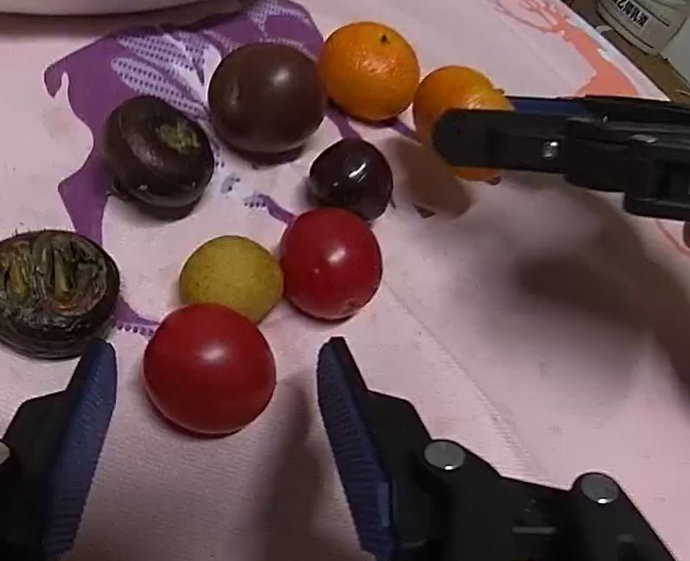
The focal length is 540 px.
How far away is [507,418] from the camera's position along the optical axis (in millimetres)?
166

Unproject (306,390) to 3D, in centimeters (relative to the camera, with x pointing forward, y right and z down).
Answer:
(14.6, -1.0, 3.0)

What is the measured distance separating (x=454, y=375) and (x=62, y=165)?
142 mm

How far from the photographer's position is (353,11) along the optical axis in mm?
273

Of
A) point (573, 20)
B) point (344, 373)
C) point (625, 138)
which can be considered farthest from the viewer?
point (573, 20)

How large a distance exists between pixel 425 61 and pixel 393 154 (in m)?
0.09

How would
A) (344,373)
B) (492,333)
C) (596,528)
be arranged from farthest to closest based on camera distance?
1. (492,333)
2. (344,373)
3. (596,528)

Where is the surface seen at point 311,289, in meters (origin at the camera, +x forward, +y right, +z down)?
(0.146, -0.009, 0.002)

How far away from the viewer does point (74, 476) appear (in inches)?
3.16

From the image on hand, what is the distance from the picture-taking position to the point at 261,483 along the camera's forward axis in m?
0.13

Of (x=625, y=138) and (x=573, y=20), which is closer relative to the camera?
(x=625, y=138)

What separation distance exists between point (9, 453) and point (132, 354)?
62 mm

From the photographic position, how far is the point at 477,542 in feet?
0.21

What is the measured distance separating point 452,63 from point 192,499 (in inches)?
10.12

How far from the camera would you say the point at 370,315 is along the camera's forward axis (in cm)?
16.8

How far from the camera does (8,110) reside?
152 millimetres

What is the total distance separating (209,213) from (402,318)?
0.07 metres

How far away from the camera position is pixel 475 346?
0.18 m

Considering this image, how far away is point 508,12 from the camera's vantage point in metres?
0.36

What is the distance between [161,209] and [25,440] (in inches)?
3.80

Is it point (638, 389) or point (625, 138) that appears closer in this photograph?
point (625, 138)

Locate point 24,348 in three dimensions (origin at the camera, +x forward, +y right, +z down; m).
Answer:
(0.114, -0.076, 0.019)
